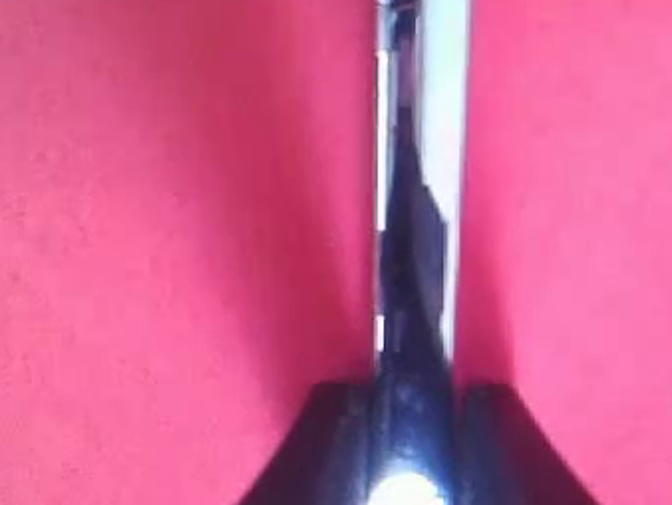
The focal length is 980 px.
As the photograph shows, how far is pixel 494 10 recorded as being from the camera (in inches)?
4.14

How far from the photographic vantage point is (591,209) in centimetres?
11.2

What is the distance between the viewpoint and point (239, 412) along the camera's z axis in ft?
0.397

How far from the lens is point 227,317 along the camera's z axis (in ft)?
0.384

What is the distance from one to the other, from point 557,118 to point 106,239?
0.174 feet

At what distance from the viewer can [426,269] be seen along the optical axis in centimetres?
11.3

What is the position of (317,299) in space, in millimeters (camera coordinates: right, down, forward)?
(-2, 5, 116)

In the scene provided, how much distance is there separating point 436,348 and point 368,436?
0.057ft

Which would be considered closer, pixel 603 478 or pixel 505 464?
pixel 505 464

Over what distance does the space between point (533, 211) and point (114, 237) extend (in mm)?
48

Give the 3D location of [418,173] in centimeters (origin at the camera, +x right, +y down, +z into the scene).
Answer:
(0.9, -0.9, 10.9)

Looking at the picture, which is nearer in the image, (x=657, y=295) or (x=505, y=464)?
(x=505, y=464)

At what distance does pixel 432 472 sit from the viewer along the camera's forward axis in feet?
0.314

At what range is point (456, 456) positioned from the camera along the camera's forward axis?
0.097 meters

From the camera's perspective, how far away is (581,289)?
116 mm

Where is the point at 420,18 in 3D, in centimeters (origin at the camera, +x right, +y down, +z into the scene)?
(0.9, -2.5, 10.4)

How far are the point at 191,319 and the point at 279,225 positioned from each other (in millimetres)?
15

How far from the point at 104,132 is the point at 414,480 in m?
0.052

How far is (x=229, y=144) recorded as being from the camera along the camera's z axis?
0.110m

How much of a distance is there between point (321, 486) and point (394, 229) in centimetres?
3.2
